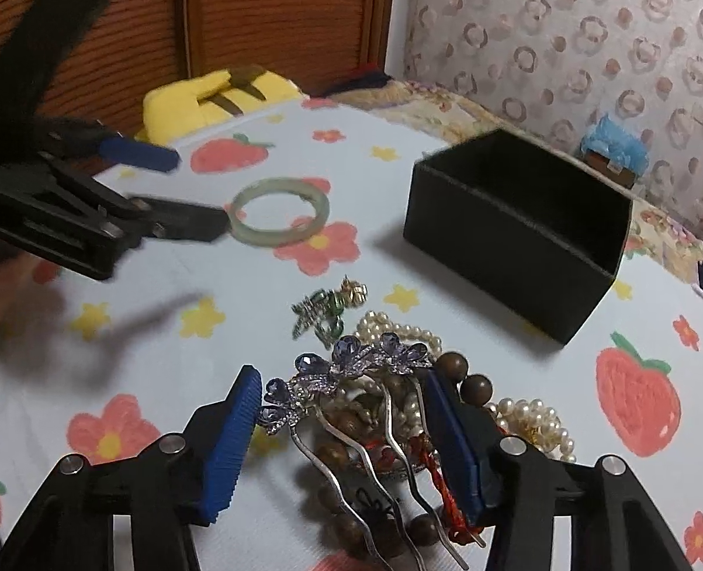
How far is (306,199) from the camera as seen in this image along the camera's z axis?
0.860 ft

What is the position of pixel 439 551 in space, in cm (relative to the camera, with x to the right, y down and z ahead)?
(3.5, 10.4, 11.0)

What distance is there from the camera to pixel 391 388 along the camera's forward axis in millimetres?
121

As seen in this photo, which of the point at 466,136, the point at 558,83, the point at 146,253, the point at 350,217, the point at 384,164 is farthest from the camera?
the point at 558,83

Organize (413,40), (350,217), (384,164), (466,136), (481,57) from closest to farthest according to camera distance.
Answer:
(350,217) → (384,164) → (466,136) → (481,57) → (413,40)

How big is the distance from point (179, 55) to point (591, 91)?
189.1 centimetres

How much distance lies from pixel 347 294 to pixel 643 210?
125.1 cm

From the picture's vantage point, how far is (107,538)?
4.7cm

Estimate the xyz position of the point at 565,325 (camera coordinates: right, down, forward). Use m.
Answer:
(0.118, 0.022, 0.173)

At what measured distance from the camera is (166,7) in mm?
576

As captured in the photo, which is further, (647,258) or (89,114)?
(89,114)

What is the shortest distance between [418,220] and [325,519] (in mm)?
170

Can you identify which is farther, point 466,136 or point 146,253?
point 466,136

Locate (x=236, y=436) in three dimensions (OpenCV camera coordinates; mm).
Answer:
(-30, 40, 85)

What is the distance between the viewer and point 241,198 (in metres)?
0.259

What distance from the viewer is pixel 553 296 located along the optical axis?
0.171 metres

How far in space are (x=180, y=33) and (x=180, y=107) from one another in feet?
1.125

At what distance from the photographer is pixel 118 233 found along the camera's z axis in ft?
0.329

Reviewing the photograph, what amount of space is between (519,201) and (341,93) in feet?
3.207

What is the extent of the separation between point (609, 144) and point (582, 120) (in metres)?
0.207

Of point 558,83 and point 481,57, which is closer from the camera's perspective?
point 558,83

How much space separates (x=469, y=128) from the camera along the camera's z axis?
114.3cm

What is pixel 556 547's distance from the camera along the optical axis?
4.16 inches
